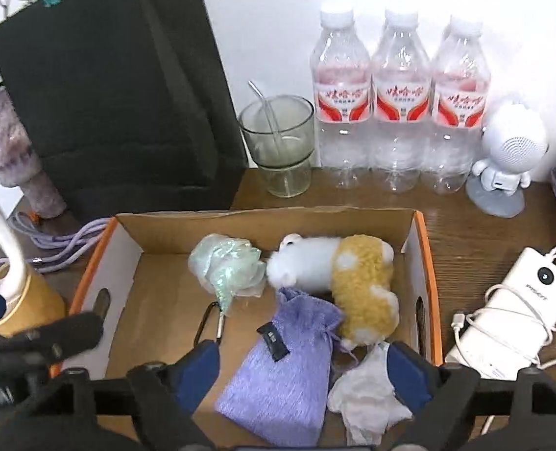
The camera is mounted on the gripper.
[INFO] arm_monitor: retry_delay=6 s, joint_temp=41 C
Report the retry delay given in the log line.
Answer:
The retry delay is 6 s.
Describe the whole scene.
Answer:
An open cardboard box on a dark wooden surface holds white and yellow plush toys, a purple cloth item, a crumpled greenish plastic bag and a crumpled white piece of material. Behind it stand three clear bottles with red and white labels, a glass with a straw in it and a small white figurine. A white device with a cable lies to the right, and dark gripper fingers reach in from the bottom edge.
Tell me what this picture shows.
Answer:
It shows a gripper over an open cardboard box of soft items on a dark wooden surface, with bottles and a glass behind it.
Say which is more distant from the camera: point (x=80, y=341) or the plush toy near (x=353, y=281).
Answer:
The farther one is the plush toy near (x=353, y=281).
Which one is closer to the lens, the cardboard box near (x=421, y=240) or point (x=139, y=234), in this image?
Answer:
The cardboard box near (x=421, y=240).
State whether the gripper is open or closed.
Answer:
The gripper is open.
